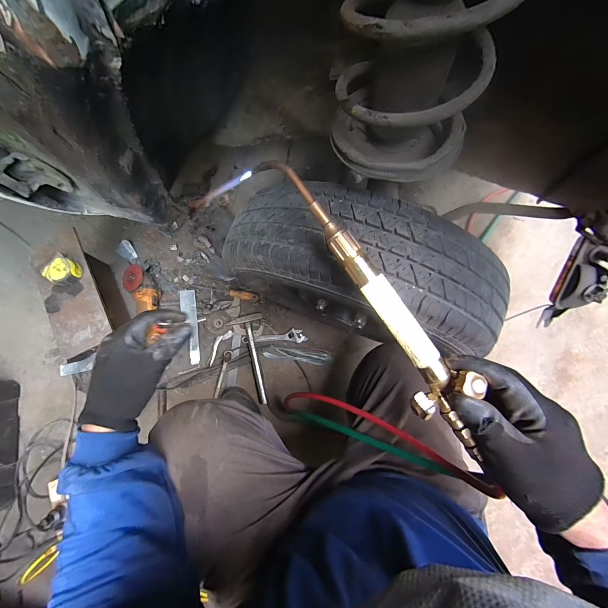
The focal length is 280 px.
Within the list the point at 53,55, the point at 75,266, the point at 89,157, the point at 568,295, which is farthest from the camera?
the point at 75,266

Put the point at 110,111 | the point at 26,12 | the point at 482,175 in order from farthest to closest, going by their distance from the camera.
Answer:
the point at 482,175
the point at 110,111
the point at 26,12

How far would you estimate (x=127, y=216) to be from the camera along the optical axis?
518mm

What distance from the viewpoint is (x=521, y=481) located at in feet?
0.771

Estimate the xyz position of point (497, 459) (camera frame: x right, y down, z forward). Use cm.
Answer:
(16.9, 13.6, 24.3)

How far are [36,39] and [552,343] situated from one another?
1.327 metres

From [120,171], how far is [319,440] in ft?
2.698

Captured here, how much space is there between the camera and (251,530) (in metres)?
0.378

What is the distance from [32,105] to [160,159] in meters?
0.194

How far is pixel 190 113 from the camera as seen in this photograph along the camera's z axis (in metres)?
0.440

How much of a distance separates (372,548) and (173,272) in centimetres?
94.0

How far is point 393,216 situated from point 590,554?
35.5 centimetres

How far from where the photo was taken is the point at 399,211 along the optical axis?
1.108 ft

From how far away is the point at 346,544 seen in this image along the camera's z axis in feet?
1.029

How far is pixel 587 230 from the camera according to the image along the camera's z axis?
51.6 cm

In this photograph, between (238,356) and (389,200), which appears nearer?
(389,200)

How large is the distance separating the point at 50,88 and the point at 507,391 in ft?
1.497

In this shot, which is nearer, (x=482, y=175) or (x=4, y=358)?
(x=482, y=175)

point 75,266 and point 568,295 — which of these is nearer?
point 568,295

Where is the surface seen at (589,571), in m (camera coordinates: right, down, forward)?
(0.245, 0.229, 0.238)

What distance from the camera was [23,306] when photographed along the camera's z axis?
997 mm

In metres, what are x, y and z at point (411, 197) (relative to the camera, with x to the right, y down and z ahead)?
(0.408, -0.403, 1.057)

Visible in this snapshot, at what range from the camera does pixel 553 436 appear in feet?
0.757
